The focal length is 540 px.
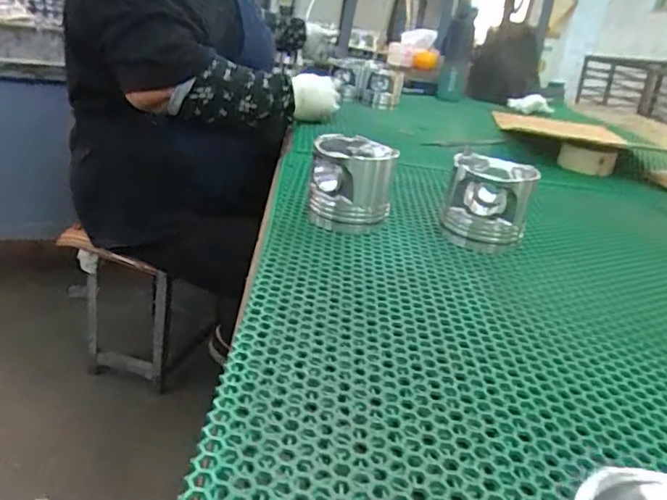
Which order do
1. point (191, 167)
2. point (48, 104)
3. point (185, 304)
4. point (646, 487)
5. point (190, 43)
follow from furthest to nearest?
point (185, 304)
point (48, 104)
point (191, 167)
point (190, 43)
point (646, 487)

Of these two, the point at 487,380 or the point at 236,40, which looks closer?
the point at 487,380

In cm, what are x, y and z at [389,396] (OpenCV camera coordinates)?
(3.8, 9.8, 36.1)

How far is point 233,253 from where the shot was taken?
3.454ft

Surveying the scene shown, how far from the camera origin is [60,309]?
1.569m

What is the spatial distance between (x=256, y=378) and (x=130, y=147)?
0.729m

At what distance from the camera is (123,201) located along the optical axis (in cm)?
104.7

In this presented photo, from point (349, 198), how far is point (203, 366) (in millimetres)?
1009

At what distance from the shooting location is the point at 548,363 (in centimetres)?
41.8

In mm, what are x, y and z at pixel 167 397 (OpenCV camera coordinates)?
(-396, 351, 1282)

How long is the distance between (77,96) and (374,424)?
89.6 centimetres

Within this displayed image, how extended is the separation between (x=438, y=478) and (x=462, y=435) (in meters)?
0.042

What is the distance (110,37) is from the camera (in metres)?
0.833

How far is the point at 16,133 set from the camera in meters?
1.263

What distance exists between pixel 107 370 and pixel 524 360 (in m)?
1.145

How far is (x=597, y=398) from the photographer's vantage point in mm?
384

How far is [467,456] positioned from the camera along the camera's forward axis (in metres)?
0.319

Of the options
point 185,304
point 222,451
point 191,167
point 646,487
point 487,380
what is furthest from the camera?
point 185,304

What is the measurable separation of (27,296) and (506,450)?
1.624 meters

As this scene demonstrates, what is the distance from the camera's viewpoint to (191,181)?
99.0 cm

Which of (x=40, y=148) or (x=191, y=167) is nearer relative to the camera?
(x=191, y=167)

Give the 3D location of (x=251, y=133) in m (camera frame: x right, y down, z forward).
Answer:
(-0.146, -0.207, 0.959)

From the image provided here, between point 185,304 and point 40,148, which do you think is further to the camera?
point 185,304
